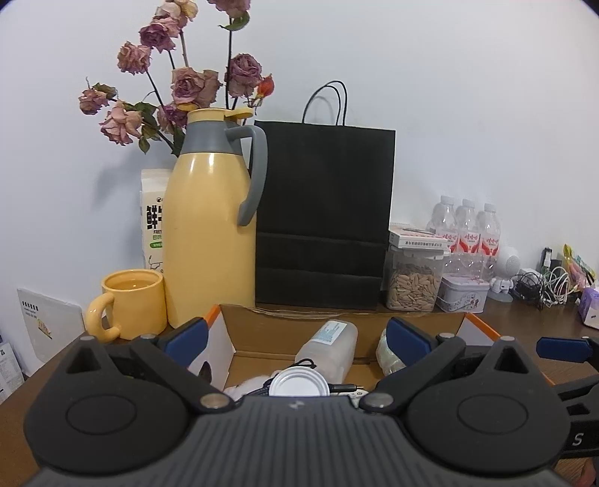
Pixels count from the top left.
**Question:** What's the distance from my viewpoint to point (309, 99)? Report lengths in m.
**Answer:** 0.532 m.

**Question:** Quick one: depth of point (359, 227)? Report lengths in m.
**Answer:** 0.475 m.

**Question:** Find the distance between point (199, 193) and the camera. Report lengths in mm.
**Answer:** 328 mm.

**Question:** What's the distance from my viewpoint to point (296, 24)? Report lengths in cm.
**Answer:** 48.7 cm.

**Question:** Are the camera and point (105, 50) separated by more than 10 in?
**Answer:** Yes.

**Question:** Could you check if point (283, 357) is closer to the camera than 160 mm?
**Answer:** No.

